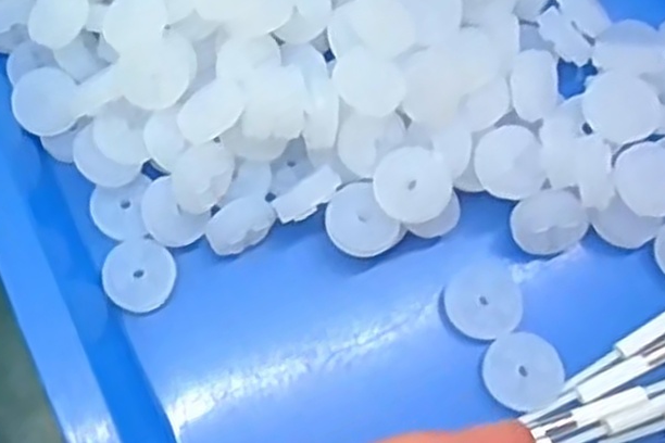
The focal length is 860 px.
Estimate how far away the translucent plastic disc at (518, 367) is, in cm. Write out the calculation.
Edge pixels: (481, 372), (565, 372)
True size ≈ 2.3 cm
Size in pixels = 565 − 481 = 84 px
Distance from the camera = focal length × true size ÷ size in pixels = 860 × 2.3 ÷ 84 = 23.5 cm
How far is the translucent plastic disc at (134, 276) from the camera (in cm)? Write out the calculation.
Edge pixels: (140, 238), (140, 314)
True size ≈ 2.2 cm
Size in pixels = 314 − 238 = 76 px
Distance from the camera = focal length × true size ÷ size in pixels = 860 × 2.2 ÷ 76 = 24.9 cm
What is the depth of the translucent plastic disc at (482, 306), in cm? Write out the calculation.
Edge pixels: (442, 301), (523, 301)
True size ≈ 2.3 cm
Size in pixels = 523 − 442 = 81 px
Distance from the camera = focal length × true size ÷ size in pixels = 860 × 2.3 ÷ 81 = 24.4 cm
